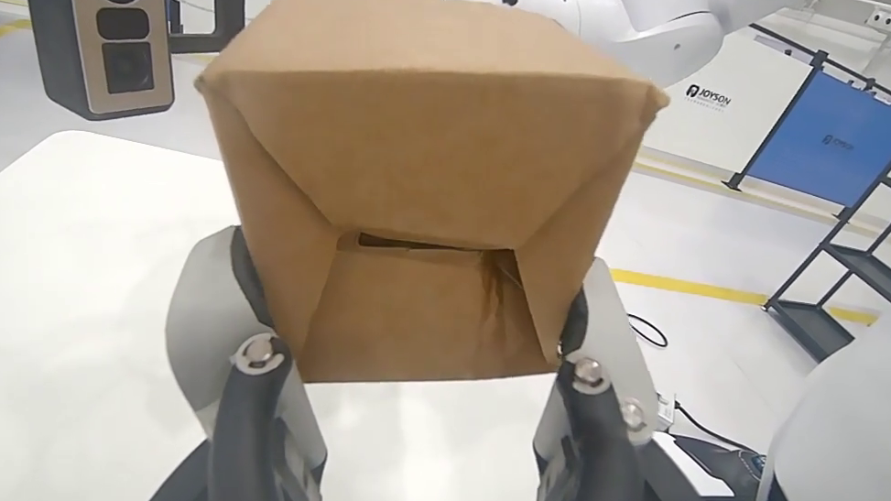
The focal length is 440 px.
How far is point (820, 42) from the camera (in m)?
3.621
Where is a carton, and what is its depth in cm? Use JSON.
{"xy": [427, 136], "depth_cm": 7.6}
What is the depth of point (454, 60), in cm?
7.3
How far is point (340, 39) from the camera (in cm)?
7.9
